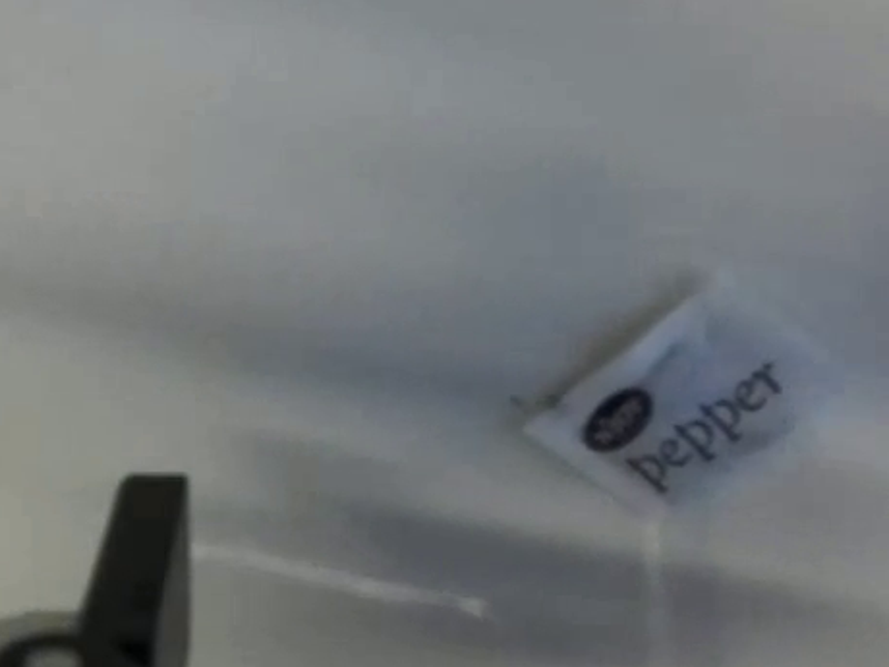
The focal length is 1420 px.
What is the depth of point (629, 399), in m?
0.20
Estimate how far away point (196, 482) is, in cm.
21.9
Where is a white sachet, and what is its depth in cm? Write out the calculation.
Position in the image: (694, 399)
Edges: (590, 481), (777, 321)
Size in the image = sqrt((777 - 590)^2 + (481 - 321)^2) = 246 px
Actual size: about 3.6 cm
Distance = focal length * actual size / size in the image = 1420 * 3.6 / 246 = 20.8 cm
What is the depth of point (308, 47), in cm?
17.0
